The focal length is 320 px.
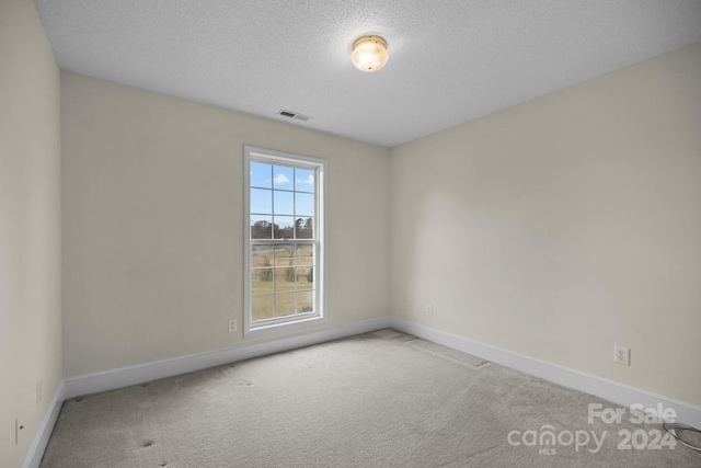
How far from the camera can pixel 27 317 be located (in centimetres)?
176

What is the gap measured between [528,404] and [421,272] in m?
2.00

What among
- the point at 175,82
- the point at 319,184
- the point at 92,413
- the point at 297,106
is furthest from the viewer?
the point at 319,184

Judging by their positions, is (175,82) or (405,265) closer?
(175,82)

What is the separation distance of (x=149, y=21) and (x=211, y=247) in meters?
1.93

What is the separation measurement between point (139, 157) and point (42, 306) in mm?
1429

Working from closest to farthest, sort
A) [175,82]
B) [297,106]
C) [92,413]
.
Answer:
1. [92,413]
2. [175,82]
3. [297,106]

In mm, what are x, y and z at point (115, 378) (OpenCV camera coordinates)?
(-1996, 1228, 2744)

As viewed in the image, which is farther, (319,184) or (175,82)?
(319,184)

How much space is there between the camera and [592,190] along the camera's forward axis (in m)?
2.74

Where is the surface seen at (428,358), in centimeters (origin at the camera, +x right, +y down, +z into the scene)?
(84, 134, 347)

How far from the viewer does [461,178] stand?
379cm

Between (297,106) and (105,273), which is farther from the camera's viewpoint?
(297,106)

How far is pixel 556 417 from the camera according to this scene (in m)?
2.36

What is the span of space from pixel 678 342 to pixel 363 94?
312cm

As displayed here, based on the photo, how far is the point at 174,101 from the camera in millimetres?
3080

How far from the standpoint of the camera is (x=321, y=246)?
4.11 m

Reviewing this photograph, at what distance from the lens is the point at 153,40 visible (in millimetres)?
2201

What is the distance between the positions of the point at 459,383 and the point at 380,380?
2.32ft

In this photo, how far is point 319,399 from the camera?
2.61 m

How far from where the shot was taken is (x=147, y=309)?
2916 millimetres

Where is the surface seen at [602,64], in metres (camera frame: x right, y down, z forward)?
(1.95, -1.31, 2.50)

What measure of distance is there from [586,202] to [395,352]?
2.39 metres
